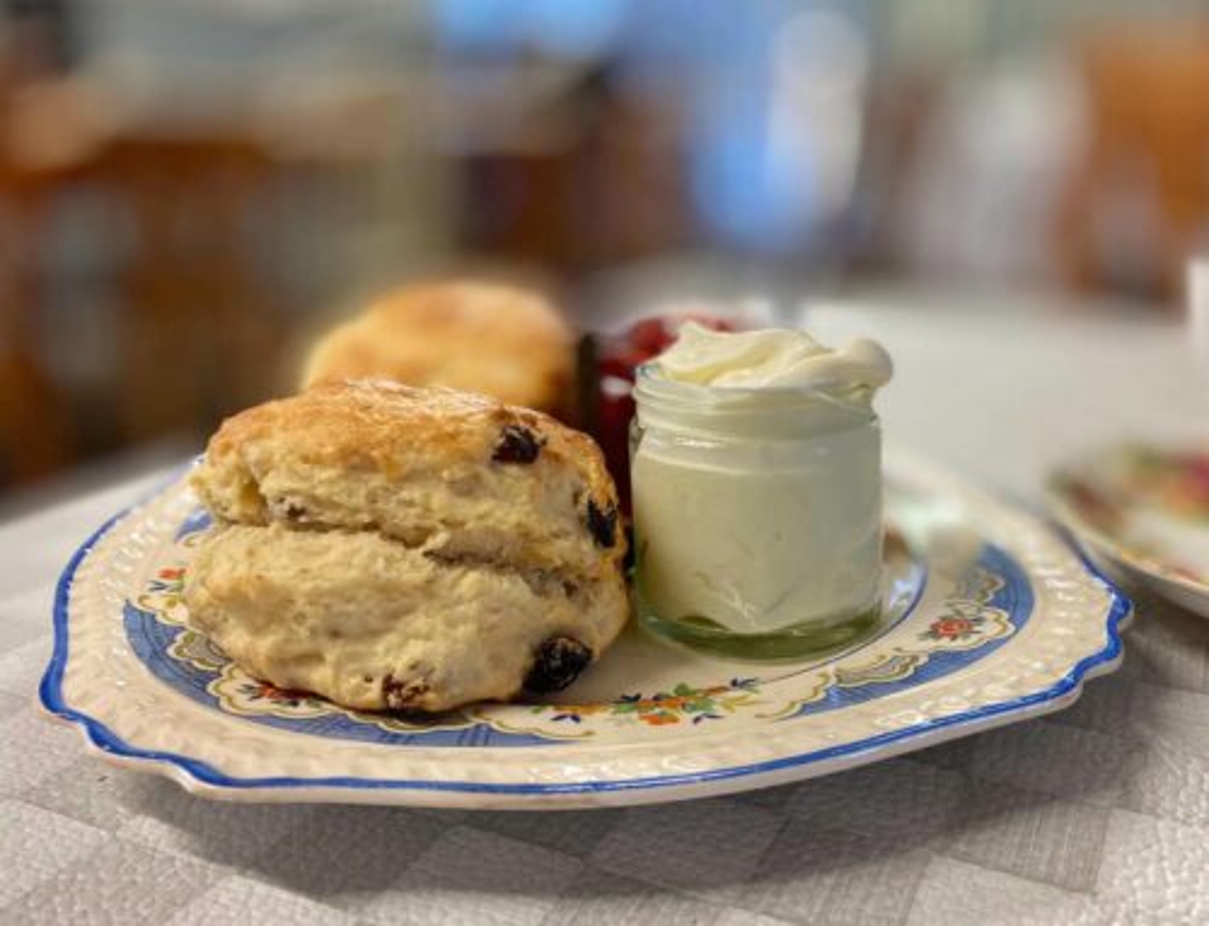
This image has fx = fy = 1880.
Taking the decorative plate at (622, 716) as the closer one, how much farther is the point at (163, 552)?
about 61 millimeters

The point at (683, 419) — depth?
about 350 millimeters

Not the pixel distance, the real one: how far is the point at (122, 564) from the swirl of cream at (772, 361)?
about 134 millimeters

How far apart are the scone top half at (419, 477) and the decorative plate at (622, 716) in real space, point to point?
about 53 millimeters

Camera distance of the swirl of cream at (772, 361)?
about 354 millimeters

